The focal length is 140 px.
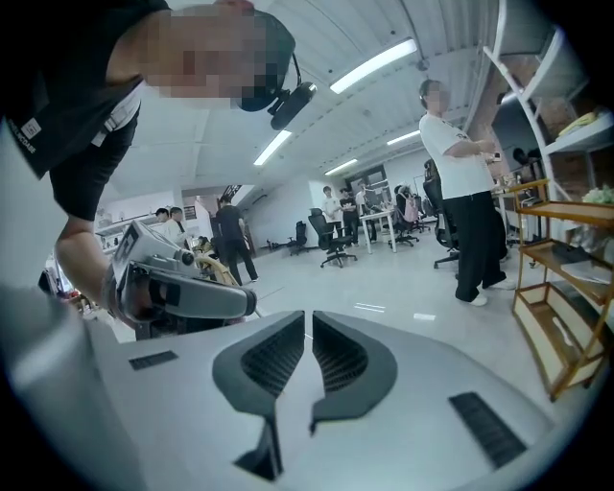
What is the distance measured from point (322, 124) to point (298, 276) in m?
3.142

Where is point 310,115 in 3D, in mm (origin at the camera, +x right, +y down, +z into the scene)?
(54, -2436, 2216)

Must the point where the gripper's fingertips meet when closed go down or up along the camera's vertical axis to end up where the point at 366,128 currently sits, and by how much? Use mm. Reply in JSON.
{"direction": "up", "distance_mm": 2906}

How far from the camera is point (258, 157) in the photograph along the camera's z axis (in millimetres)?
2670

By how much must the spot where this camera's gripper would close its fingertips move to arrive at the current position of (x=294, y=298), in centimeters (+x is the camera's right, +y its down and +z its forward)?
(-15.9, 62.0, 160.9)

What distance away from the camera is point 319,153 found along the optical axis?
153.20 inches

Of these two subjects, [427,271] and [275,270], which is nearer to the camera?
[427,271]

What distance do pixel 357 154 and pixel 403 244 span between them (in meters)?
3.071

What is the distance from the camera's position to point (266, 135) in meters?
2.527

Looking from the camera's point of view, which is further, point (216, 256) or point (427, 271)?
point (216, 256)

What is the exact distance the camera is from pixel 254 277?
2.846 metres

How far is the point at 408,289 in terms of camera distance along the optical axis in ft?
4.034

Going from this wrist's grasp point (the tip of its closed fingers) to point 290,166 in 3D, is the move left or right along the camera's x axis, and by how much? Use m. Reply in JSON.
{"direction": "left", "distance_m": 0.542}

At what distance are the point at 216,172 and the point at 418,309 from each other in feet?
15.513

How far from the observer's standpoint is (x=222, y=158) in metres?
2.811

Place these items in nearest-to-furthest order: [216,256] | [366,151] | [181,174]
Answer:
[181,174] → [366,151] → [216,256]

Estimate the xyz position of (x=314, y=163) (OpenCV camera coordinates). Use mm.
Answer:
(222, -2688, 4467)

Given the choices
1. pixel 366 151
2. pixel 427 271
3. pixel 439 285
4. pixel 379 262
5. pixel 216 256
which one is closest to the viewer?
pixel 439 285

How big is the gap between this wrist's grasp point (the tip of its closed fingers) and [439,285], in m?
1.625

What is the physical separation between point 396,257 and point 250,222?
6.335 m

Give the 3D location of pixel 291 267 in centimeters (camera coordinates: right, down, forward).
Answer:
(-38.4, 54.1, 336.5)

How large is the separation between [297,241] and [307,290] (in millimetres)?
3266

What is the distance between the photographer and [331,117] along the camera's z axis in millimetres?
2358

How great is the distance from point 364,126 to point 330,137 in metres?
0.863

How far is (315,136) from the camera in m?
2.958

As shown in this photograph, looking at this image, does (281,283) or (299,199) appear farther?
(299,199)

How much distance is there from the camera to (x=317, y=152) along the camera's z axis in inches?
149.55
